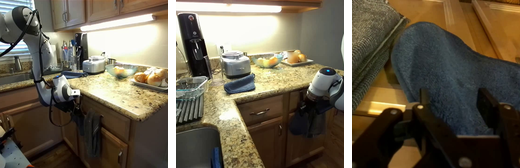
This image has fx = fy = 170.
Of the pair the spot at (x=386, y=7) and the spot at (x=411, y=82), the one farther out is the spot at (x=386, y=7).
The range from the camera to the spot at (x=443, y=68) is 20.0 centimetres.
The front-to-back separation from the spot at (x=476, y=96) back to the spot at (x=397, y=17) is 11.9 centimetres.
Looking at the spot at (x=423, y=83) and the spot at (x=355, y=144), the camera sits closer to the spot at (x=355, y=144).
